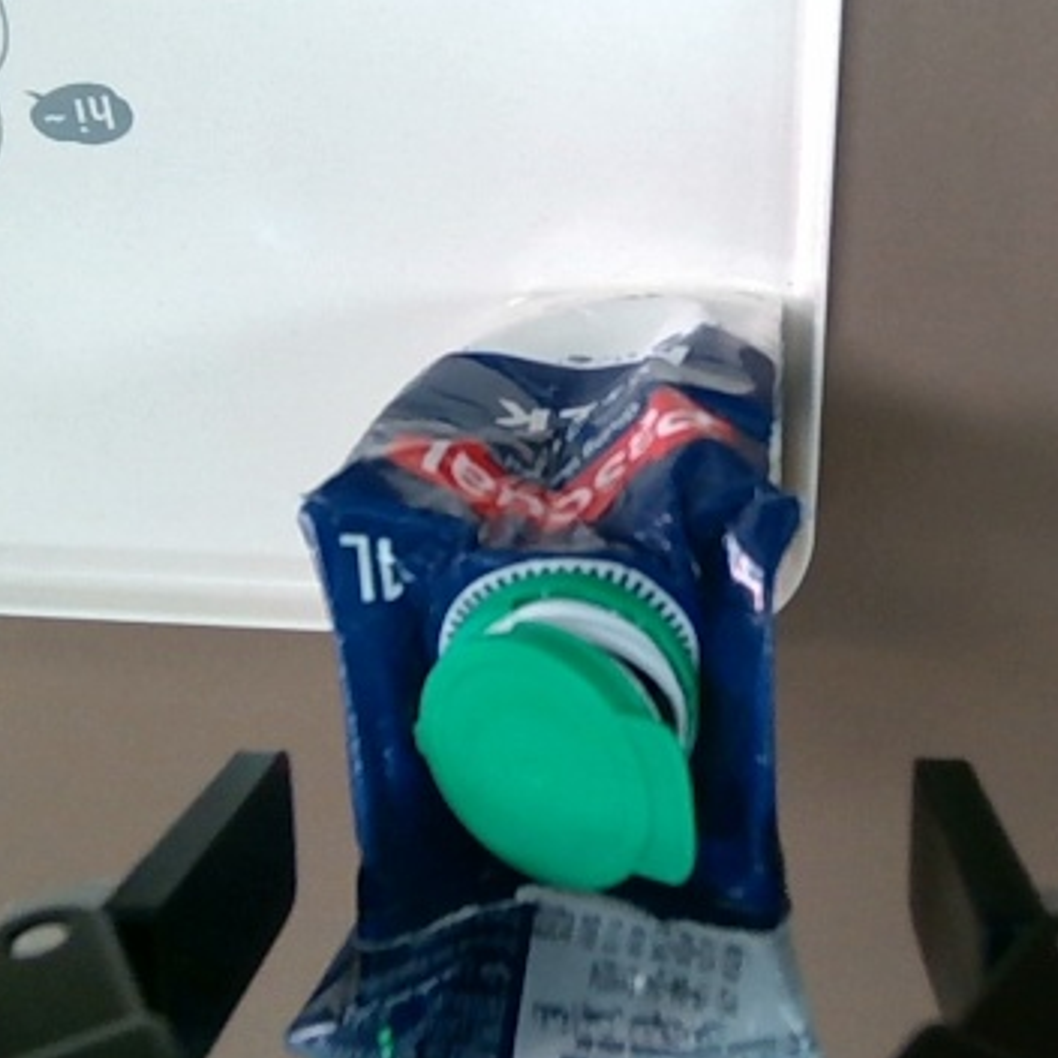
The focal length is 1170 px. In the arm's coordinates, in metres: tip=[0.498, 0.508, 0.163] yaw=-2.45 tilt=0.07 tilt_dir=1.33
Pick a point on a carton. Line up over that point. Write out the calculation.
Carton: pixel (563, 731)
Where the gripper would land: (613, 797)
Offset right in the image ≈ -0.001 m
Offset up in the image ≈ 0.027 m
Image right, in the arm's axes = (cos(yaw), sin(yaw)) = (cos(-2.45), sin(-2.45)) = (-0.770, -0.638)
Image up, in the arm's axes = (-sin(yaw), cos(yaw)) = (0.638, -0.770)
Move = offset right * image right + offset up * image up = -0.001 * (-0.770, -0.638) + 0.027 * (0.638, -0.770) = (0.018, -0.020) m
Target = tip + move = (0.498, 0.508) + (0.018, -0.020) = (0.516, 0.488) m
Distance to move = sqrt(0.018^2 + (-0.020)^2) = 0.027 m
Already lined up (within 0.02 m)? 0.027 >= 0.02, so no
